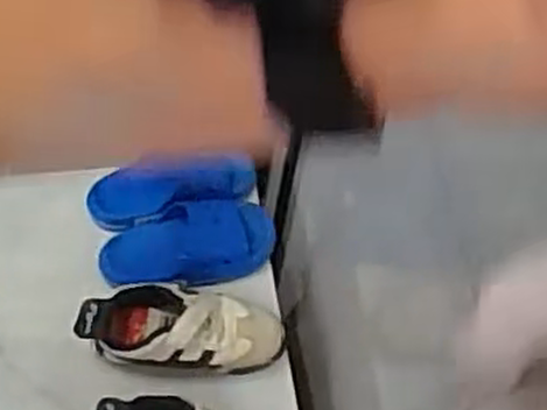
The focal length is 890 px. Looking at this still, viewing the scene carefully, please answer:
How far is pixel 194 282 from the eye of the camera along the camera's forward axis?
0.884 m

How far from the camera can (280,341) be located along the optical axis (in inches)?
32.88

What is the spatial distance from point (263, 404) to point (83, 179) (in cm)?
29.3

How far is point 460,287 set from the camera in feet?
2.686

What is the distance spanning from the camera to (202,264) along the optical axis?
2.929 ft

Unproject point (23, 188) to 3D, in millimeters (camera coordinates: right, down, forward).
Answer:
(-257, -18, 900)

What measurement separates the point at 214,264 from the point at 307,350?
4.97 inches

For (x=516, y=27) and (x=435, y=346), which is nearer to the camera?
(x=516, y=27)

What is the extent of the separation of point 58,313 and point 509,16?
2.324 feet

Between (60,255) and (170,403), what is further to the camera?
(60,255)

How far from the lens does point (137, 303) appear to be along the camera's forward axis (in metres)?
0.811

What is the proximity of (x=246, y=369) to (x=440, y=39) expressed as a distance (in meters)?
0.656

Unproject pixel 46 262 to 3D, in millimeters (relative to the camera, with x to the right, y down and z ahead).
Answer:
(-227, 57, 872)

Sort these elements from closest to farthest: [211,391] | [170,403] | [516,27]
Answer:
[516,27] → [170,403] → [211,391]

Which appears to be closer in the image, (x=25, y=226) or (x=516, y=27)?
(x=516, y=27)

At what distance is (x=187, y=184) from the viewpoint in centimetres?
91.1

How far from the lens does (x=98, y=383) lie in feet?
2.716

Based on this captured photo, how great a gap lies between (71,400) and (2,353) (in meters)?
0.082

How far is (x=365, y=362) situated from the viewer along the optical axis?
87.3 cm

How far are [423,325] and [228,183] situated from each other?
0.238 meters

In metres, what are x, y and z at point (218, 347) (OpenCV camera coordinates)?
(-0.050, 0.130, 0.806)

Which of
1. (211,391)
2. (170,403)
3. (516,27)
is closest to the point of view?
(516,27)

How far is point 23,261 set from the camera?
2.852 ft
